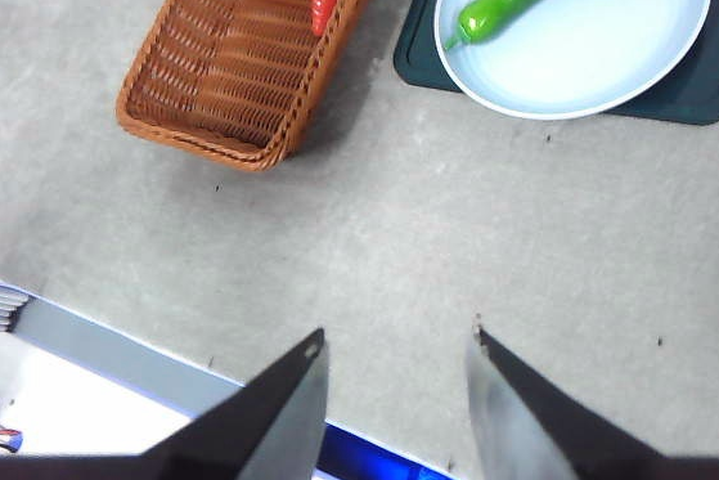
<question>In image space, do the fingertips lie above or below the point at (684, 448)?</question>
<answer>above</answer>
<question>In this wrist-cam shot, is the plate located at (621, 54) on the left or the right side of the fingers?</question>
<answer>right</answer>
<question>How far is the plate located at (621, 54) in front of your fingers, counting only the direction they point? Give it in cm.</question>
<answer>34.5 cm</answer>
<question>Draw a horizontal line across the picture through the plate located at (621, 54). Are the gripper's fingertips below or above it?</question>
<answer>below</answer>
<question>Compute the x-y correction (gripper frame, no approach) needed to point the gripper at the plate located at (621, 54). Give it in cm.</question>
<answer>right 16.5 cm; up 3.8 cm</answer>
